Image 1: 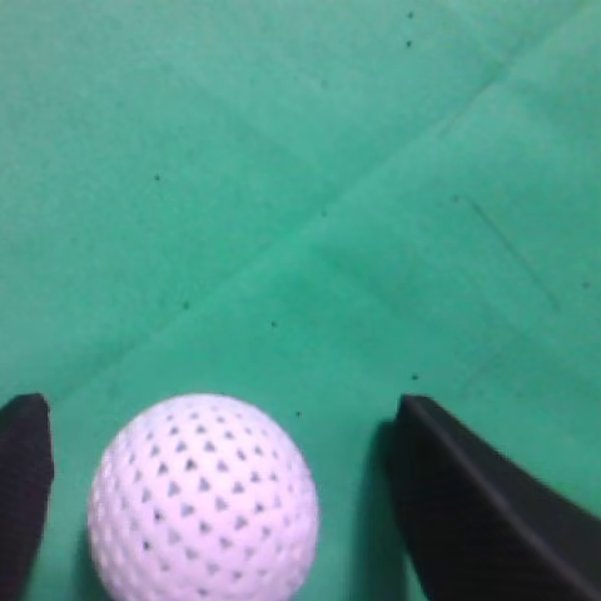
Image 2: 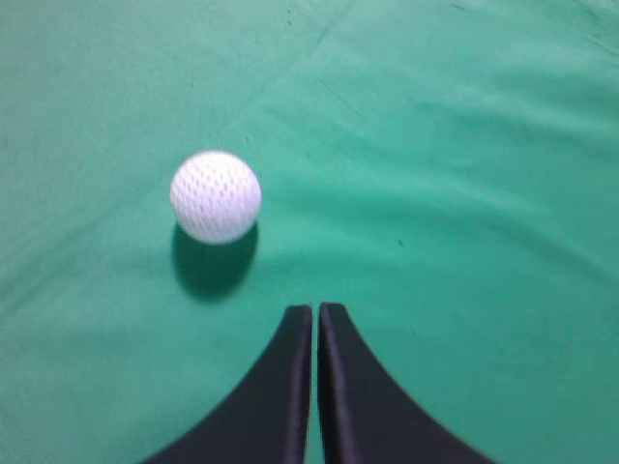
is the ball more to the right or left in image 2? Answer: left
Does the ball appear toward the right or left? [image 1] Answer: left
